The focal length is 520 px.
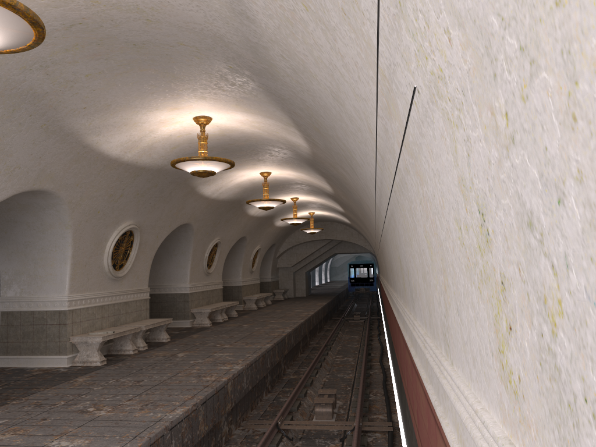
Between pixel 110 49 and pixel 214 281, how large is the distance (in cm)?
1232

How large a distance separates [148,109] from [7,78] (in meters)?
2.18

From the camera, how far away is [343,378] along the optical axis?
12.7 m

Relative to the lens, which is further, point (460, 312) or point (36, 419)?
point (36, 419)

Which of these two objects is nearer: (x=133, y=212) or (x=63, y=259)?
(x=63, y=259)

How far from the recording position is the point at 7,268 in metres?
9.21

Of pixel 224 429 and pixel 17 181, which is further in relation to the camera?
pixel 224 429

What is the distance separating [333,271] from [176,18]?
60.6 metres

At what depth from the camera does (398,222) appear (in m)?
3.36

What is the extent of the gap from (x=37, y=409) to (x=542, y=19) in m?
6.96

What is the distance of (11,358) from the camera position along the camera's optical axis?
9.08 m

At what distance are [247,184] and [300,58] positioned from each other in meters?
10.4

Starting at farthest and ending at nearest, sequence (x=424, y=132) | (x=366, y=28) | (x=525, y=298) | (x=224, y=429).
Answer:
(x=224, y=429)
(x=366, y=28)
(x=424, y=132)
(x=525, y=298)

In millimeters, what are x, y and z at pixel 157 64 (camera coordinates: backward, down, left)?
(-6040, -1863, 1645)

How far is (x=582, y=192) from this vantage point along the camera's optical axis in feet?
1.65

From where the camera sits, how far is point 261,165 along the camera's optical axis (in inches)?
473

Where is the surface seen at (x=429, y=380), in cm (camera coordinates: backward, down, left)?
(-245, 75, -63)

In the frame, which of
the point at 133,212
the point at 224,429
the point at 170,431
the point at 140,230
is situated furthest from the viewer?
the point at 140,230

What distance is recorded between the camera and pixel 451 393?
162 cm

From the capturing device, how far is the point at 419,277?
256 centimetres

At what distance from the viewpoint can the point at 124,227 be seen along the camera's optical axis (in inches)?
409

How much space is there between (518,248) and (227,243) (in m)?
17.3

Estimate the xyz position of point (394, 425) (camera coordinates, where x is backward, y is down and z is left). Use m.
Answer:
(-8.43, 3.30, -1.58)
